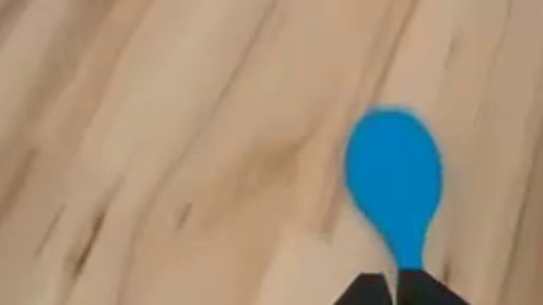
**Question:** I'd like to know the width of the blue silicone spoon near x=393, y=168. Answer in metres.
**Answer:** roughly 0.041 m

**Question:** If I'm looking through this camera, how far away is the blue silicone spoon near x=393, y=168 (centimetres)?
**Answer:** roughly 31.4 cm

